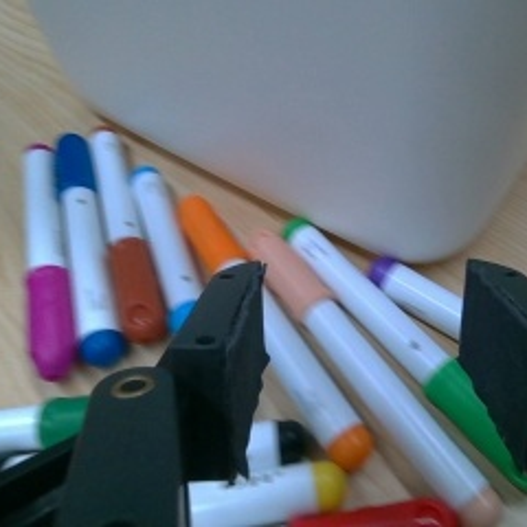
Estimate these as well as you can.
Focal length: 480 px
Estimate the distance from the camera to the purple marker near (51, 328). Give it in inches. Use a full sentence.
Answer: The purple marker near (51, 328) lies at roughly 6.7 inches from the camera.
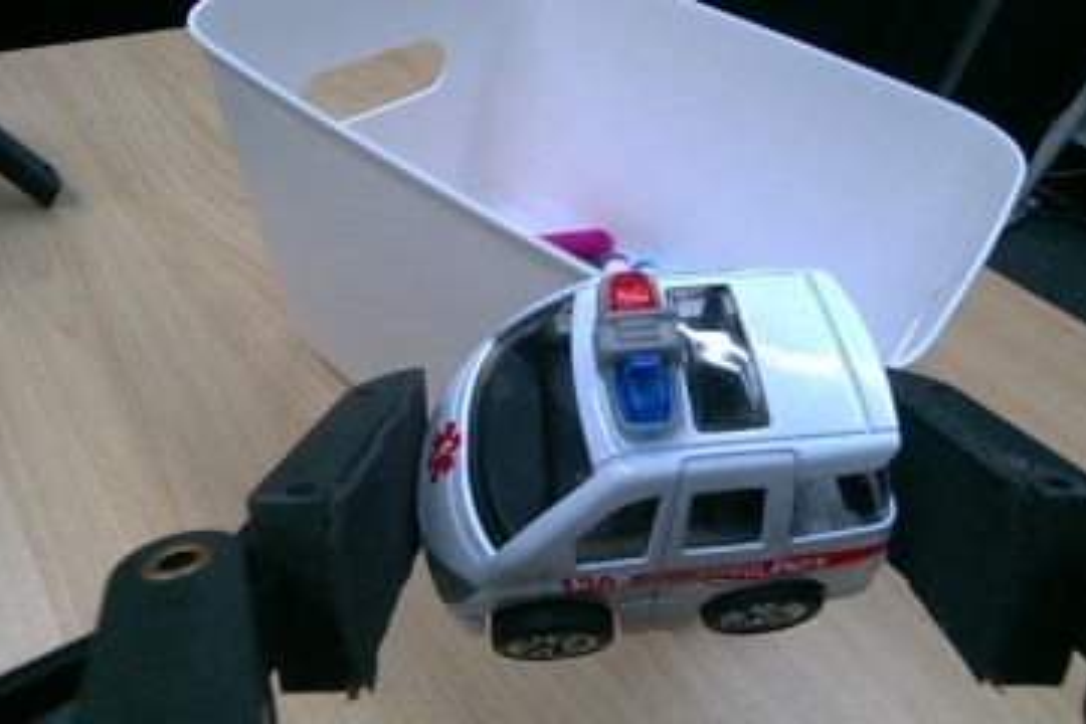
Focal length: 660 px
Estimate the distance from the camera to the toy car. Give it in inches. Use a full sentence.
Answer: The toy car lies at roughly 2.9 inches from the camera.
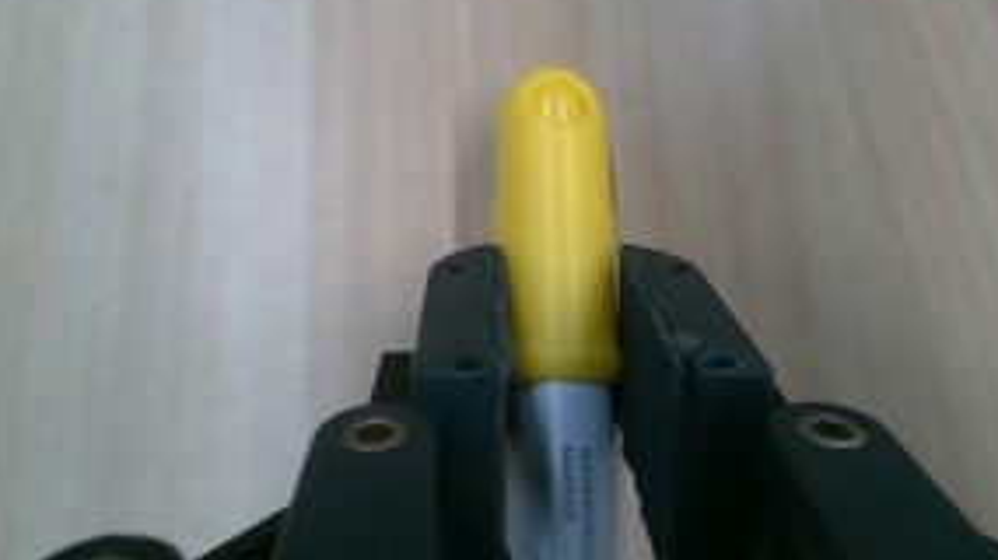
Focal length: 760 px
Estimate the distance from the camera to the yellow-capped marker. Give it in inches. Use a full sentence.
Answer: The yellow-capped marker lies at roughly 3.7 inches from the camera.
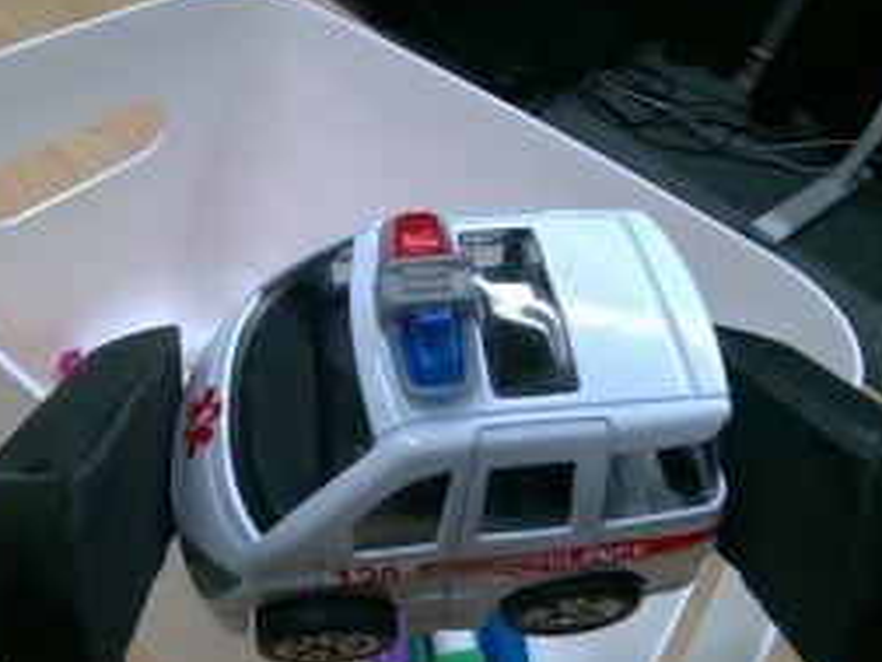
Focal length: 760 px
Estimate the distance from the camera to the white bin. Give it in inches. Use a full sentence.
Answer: The white bin lies at roughly 12.6 inches from the camera.
